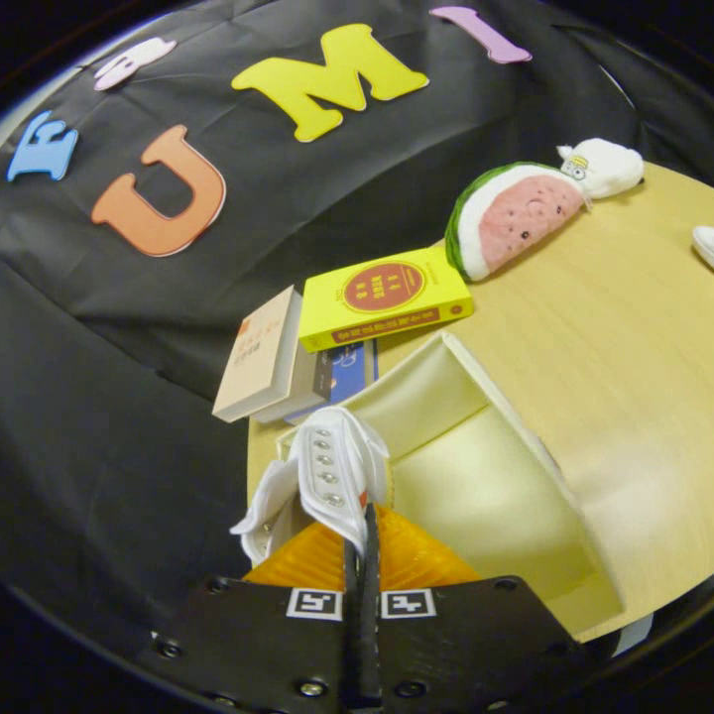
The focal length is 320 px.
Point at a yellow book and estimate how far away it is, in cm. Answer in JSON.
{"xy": [396, 294], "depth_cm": 47.1}
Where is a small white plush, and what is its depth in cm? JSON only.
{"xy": [589, 165], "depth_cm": 36.0}
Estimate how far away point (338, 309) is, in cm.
48.2
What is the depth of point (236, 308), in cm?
73.2
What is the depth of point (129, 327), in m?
0.702
